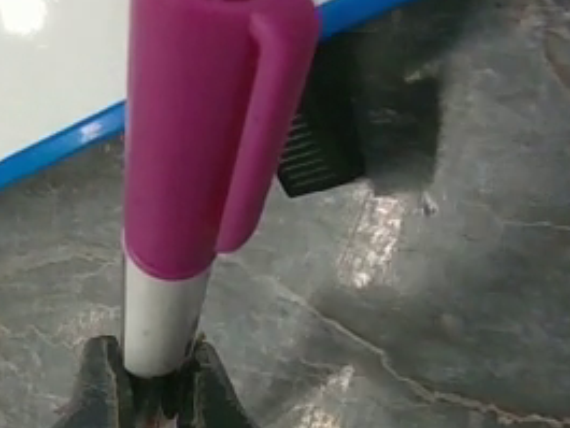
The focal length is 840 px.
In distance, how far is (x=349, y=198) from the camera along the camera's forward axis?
0.572 ft

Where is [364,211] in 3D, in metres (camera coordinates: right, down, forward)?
(0.015, 0.000, 0.173)

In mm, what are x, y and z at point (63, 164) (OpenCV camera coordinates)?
(-56, -13, 209)

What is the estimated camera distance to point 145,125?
2.67 inches

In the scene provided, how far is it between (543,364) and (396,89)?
0.058 metres

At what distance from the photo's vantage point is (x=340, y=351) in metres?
0.176

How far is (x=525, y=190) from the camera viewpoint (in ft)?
0.520

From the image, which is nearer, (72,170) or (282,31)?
(282,31)

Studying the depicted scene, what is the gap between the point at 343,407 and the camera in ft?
0.576

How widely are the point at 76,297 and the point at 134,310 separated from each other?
114 mm

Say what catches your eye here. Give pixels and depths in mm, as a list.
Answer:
- marker (207,69): 60 mm

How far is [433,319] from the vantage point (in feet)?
0.547

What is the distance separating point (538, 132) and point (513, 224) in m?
0.017

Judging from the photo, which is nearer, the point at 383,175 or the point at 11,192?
the point at 383,175

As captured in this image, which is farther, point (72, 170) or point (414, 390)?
point (72, 170)

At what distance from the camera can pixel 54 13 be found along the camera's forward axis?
15.9 cm

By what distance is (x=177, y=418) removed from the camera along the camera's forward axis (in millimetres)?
133
